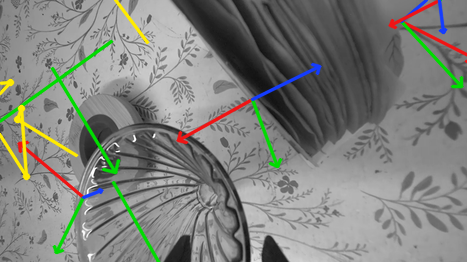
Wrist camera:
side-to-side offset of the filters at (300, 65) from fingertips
Roughly 0.032 m right.
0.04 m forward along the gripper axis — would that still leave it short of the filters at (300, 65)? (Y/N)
N
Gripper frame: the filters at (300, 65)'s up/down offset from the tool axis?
That's 0.079 m up, gripper frame.
